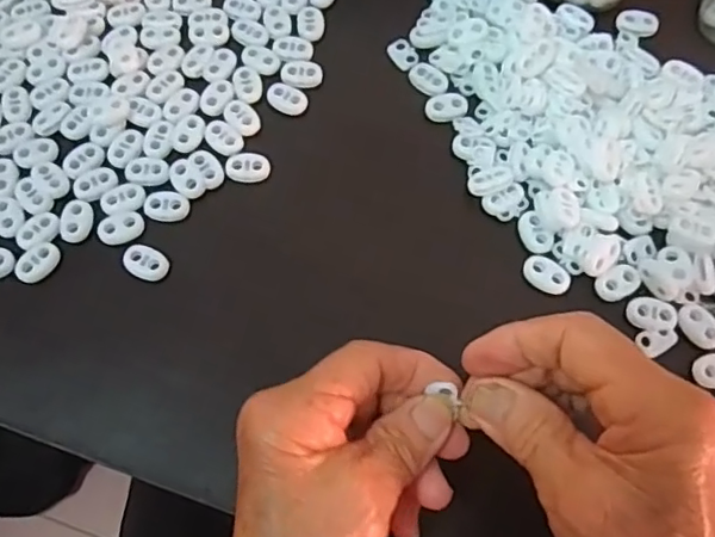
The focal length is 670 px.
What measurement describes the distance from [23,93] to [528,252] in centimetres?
27.9

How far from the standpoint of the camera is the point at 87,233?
1.073ft

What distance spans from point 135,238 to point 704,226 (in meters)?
0.277

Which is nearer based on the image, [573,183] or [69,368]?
[69,368]

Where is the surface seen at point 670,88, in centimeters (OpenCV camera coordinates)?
(16.2, -9.3, 36.2)

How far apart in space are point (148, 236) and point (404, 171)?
0.444 feet

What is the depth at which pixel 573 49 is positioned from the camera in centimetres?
36.4

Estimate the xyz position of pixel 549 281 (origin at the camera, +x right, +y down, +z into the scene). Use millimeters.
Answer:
(92, 6, 332)

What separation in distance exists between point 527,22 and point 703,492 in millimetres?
259

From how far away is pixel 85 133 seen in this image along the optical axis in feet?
1.140

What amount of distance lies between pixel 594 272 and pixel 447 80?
0.130 metres

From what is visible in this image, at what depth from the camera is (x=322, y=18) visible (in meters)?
0.388

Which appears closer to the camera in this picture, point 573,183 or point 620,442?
point 620,442

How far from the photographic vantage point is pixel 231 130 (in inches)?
13.89

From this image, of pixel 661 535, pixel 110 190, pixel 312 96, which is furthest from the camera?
pixel 312 96

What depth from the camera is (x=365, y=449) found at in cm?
23.4

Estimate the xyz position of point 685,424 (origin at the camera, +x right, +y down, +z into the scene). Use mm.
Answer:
(96, 45, 204)

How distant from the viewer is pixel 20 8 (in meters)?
0.374

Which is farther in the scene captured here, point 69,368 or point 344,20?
point 344,20

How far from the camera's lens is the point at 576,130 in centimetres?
34.8

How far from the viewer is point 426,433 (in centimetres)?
25.3

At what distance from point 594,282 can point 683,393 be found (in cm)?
13.0

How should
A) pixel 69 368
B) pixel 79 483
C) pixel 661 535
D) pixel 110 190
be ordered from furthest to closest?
pixel 79 483 > pixel 110 190 > pixel 69 368 > pixel 661 535
